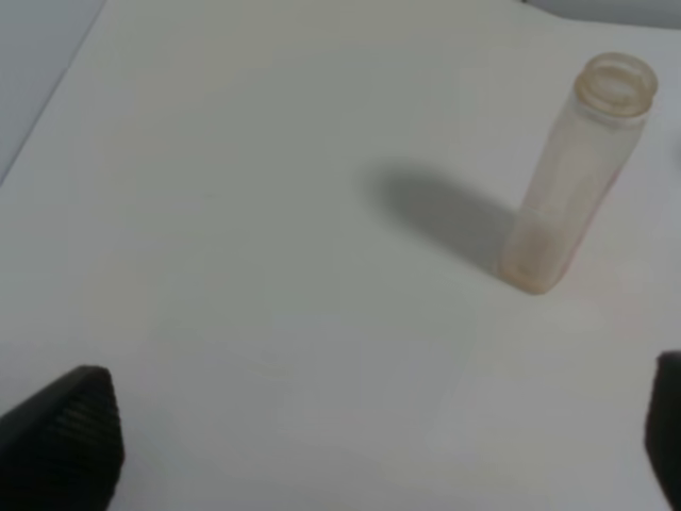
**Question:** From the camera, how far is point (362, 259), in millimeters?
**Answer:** 387 mm

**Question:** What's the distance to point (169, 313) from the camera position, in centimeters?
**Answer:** 35.7 cm

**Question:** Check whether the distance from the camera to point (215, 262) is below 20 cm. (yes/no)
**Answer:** no

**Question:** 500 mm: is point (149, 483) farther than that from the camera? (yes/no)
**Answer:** no

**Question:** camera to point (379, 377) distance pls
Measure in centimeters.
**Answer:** 33.4 cm

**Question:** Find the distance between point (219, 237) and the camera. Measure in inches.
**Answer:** 15.6 in

